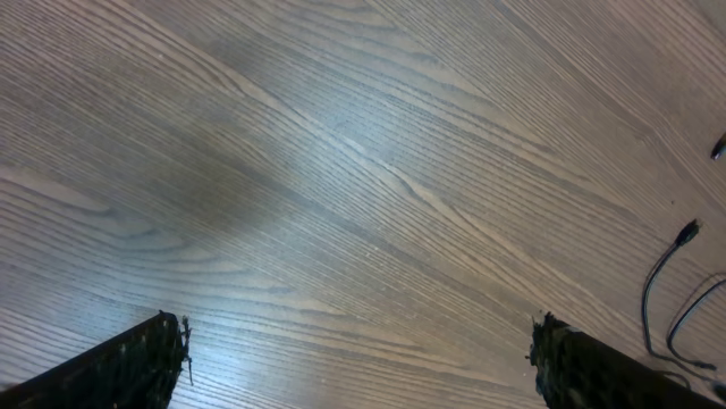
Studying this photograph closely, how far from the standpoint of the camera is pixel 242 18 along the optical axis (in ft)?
1.081

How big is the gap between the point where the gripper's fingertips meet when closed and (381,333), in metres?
0.348

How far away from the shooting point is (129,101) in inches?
12.52

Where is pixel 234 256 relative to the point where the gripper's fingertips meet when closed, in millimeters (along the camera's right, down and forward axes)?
(-128, 17, 270)

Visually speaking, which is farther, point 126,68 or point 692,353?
point 692,353

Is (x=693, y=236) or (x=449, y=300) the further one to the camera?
(x=693, y=236)

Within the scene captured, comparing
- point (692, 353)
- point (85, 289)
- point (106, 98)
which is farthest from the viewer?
point (692, 353)

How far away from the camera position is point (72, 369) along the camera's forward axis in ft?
0.211

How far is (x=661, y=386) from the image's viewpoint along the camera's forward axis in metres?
0.061

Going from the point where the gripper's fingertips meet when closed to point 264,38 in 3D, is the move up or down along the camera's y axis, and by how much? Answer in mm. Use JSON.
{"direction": "up", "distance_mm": 187}

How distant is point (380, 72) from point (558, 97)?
8.67 inches

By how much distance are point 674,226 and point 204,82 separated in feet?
2.062

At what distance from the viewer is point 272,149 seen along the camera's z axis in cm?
35.6

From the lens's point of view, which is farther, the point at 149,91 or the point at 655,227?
the point at 655,227

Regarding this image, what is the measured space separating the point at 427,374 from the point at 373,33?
39.2cm

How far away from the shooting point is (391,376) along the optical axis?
438mm

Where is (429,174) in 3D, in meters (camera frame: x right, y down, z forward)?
(0.071, -0.034, 0.404)

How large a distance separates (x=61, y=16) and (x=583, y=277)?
624 millimetres

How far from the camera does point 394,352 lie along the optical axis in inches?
17.03

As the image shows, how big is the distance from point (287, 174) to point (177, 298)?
0.162 m

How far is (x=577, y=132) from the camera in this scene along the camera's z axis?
446 millimetres

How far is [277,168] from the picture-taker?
0.361 meters

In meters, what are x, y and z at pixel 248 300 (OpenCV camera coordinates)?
(-0.118, 0.097, 0.377)

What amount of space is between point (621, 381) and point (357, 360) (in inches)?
15.26

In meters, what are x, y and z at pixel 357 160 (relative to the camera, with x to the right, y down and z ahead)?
(-0.006, -0.046, 0.381)

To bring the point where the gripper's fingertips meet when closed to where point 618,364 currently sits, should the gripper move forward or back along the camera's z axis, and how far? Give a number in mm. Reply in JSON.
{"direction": "back", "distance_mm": 26}

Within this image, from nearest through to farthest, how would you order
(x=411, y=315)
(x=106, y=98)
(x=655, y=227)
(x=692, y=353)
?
(x=106, y=98) → (x=411, y=315) → (x=655, y=227) → (x=692, y=353)
